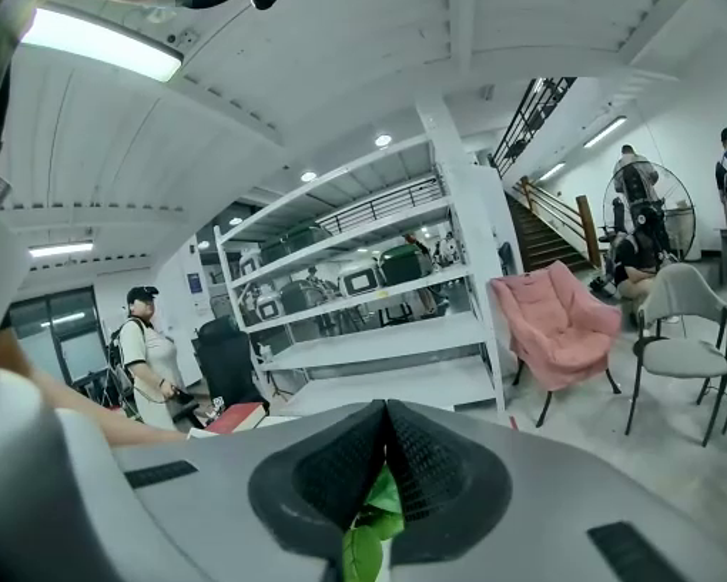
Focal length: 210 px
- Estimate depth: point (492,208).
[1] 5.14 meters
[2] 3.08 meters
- 2
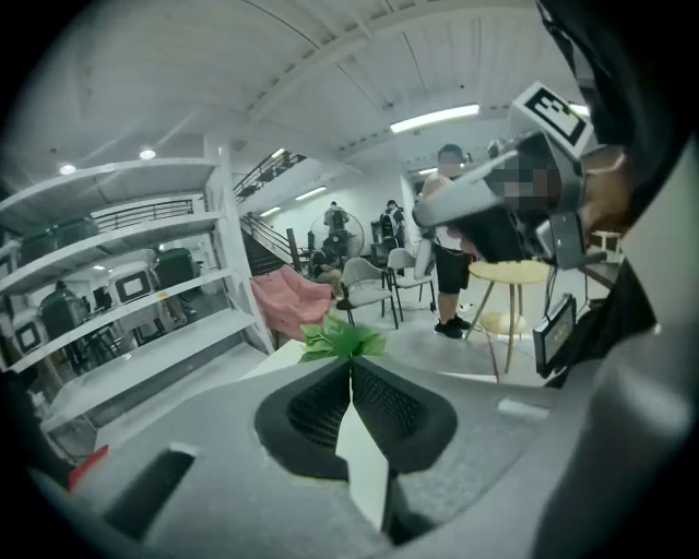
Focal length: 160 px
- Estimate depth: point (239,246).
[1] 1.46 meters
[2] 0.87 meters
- 1
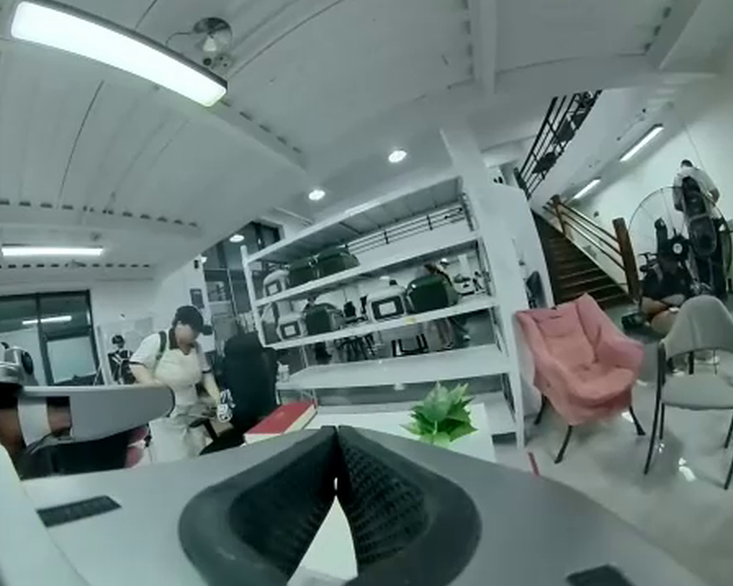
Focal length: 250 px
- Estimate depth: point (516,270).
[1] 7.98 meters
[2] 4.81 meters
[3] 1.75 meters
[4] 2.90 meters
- 3
